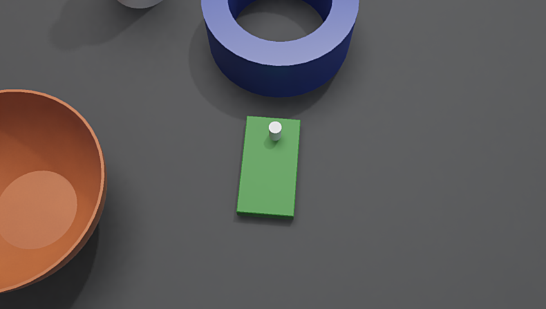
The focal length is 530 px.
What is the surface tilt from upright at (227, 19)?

90 degrees

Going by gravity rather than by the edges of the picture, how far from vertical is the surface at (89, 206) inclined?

43 degrees

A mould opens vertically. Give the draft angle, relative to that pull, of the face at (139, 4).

0 degrees

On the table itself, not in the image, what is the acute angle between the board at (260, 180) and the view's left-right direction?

85 degrees

